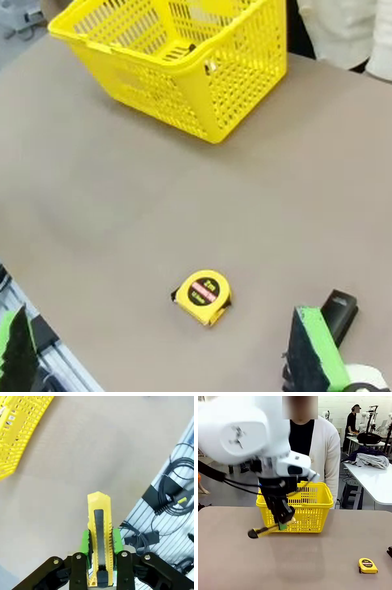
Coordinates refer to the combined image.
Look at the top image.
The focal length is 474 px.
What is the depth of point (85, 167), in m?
0.792
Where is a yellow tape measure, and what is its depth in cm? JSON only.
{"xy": [201, 297], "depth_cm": 53.3}
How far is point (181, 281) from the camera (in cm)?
58.5
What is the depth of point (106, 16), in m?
0.831
